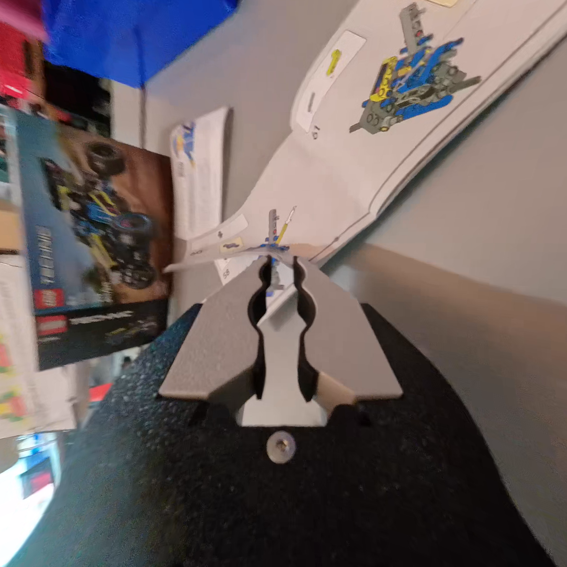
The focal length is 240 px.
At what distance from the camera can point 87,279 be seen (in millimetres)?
269

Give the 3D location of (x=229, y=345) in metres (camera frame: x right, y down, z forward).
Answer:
(-0.018, 0.020, 0.078)

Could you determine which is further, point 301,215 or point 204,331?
point 301,215

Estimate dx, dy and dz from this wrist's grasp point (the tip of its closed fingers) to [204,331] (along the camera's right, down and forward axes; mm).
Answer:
(-28, 31, -70)

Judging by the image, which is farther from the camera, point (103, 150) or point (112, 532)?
point (103, 150)

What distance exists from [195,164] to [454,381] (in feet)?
0.97

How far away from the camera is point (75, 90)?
126.1cm

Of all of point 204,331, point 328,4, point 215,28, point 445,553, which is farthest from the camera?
point 215,28

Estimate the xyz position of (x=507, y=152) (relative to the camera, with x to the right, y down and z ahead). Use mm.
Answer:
(99, -58, 105)

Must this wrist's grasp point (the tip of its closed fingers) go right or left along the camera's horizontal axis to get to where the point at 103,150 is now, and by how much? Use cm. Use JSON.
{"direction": "left", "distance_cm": 19.6}

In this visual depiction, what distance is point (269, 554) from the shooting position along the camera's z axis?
3.8 centimetres

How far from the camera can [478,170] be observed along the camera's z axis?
0.11 meters

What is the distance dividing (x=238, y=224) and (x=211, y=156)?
81mm

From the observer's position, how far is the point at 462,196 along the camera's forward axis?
0.384 feet

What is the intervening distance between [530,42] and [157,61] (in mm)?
380

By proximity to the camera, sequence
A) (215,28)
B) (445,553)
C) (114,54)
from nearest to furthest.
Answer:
(445,553) → (215,28) → (114,54)

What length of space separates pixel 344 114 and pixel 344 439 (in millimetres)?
169

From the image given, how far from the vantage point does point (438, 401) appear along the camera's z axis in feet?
0.20

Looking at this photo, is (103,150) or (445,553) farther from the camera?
(103,150)

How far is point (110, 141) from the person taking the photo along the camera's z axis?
0.858ft

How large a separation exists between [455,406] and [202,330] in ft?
0.26

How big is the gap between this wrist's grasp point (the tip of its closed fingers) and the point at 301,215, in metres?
0.05

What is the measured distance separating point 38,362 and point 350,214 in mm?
349

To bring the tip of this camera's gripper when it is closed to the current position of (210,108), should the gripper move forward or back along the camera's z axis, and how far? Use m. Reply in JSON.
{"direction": "forward", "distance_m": 0.100}

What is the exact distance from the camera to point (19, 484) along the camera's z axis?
2.96 metres

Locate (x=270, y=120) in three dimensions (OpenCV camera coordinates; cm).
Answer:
(-1.1, -13.6, 19.8)

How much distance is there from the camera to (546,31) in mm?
95
